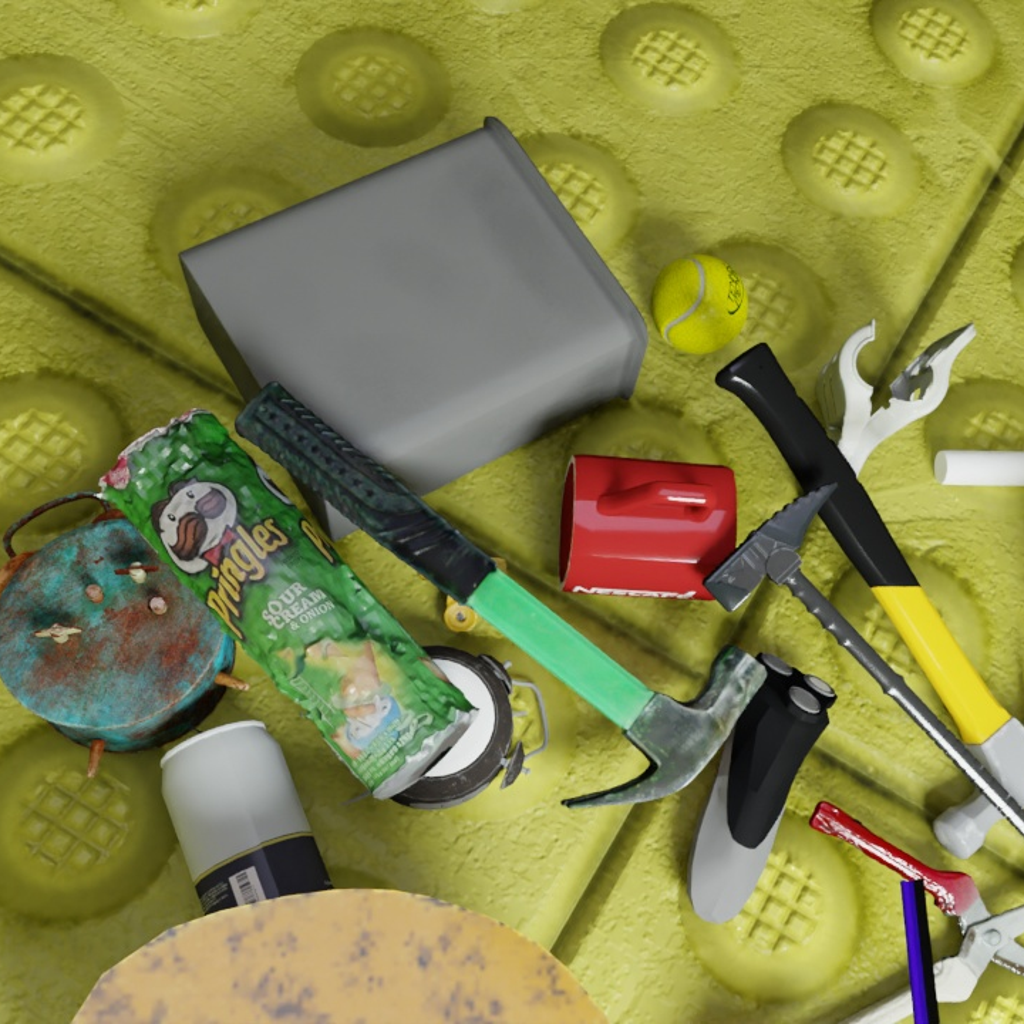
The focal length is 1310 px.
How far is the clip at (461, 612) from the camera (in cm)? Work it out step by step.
Opposite edges: (440, 617), (506, 564)
True size across the line of sight ≈ 5.1 cm
Size in the image = √((506 - 440)² + (617 - 564)²) = 85 px
Distance from the camera = focal length · true size / size in the image = 1310 · 5.1 / 85 = 78.6 cm
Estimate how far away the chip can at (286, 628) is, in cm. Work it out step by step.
Opposite edges: (138, 437), (436, 761)
True size across the line of sight ≈ 23.1 cm
Size in the image = √((436 - 138)² + (761 - 437)²) = 440 px
Distance from the camera = focal length · true size / size in the image = 1310 · 23.1 / 440 = 68.8 cm
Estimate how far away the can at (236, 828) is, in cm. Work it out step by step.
Opposite edges: (208, 730), (267, 899)
True size across the line of sight ≈ 9.5 cm
Size in the image = √((267 - 208)² + (899 - 730)²) = 179 px
Distance from the camera = focal length · true size / size in the image = 1310 · 9.5 / 179 = 69.5 cm
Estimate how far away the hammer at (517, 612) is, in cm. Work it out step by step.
Opposite edges: (236, 417), (745, 709)
True size across the line of sight ≈ 32.4 cm
Size in the image = √((745 - 236)² + (709 - 417)²) = 587 px
Distance from the camera = focal length · true size / size in the image = 1310 · 32.4 / 587 = 72.3 cm
